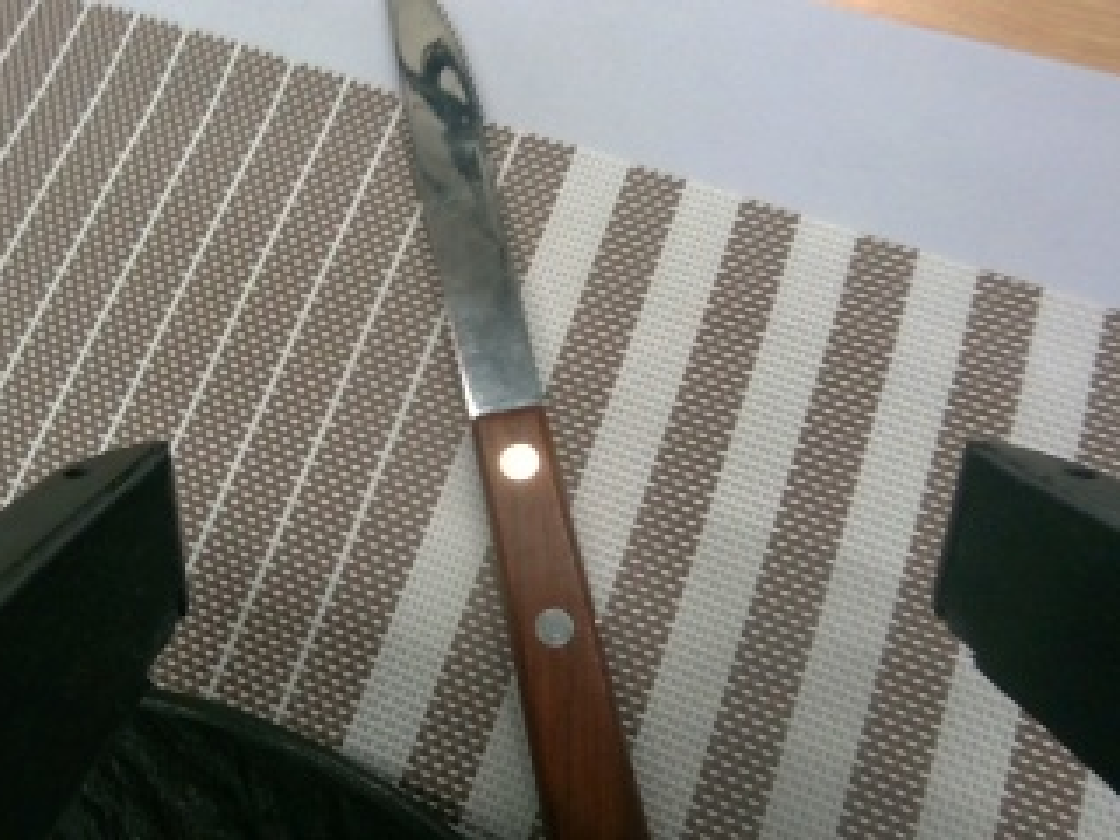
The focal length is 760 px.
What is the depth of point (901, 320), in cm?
13.9
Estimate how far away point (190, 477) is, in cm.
14.0
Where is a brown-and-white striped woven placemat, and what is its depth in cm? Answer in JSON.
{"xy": [96, 260], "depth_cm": 15.2}
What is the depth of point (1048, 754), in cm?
12.0
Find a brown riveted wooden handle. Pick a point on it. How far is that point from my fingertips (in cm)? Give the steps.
Where the fingertips would meet: pixel (545, 463), depth ≈ 11.2 cm
Brown riveted wooden handle: pixel (575, 740), depth ≈ 11.5 cm
Forward = object depth − fingertip depth = 11.5 − 11.2 = 0.3 cm
Right of the fingertips ≈ 0.5 cm
Down from the fingertips ≈ 4.2 cm
Distance = √(forward² + right² + down²) = √(0.3² + 0.5² + 4.2²) = 4.2 cm
